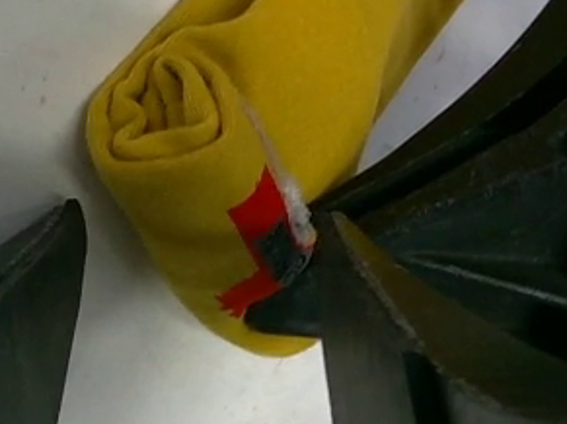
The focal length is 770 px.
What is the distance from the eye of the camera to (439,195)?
170 mm

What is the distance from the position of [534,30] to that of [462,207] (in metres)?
0.047

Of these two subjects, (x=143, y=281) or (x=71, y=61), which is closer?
(x=71, y=61)

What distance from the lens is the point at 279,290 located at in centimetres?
17.2

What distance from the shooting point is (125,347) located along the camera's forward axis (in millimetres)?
179

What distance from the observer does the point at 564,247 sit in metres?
0.183

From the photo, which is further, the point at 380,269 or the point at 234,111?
the point at 234,111

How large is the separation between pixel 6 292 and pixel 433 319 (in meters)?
0.054

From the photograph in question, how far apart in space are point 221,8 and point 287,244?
2.07 inches

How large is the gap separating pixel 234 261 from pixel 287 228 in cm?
1.3

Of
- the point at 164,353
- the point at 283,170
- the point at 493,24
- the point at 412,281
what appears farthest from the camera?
the point at 493,24

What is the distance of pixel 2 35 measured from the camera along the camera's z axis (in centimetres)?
12.7

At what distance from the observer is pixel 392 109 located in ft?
0.805

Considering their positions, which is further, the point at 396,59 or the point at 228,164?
the point at 396,59

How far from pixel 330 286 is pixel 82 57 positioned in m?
0.064

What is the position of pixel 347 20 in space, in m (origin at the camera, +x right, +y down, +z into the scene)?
(0.015, -0.046, 0.180)

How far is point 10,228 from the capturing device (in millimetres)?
142

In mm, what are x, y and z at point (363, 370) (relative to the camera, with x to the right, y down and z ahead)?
(9, 19, 95)

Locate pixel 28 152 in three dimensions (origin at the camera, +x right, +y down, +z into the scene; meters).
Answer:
(-0.048, -0.011, 0.139)

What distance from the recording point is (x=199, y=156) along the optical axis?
0.139 m

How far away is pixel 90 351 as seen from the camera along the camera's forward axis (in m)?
0.170

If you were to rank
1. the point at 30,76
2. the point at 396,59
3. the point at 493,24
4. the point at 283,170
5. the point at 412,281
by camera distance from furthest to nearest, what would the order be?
the point at 493,24
the point at 396,59
the point at 283,170
the point at 30,76
the point at 412,281

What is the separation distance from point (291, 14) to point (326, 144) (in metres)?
0.033
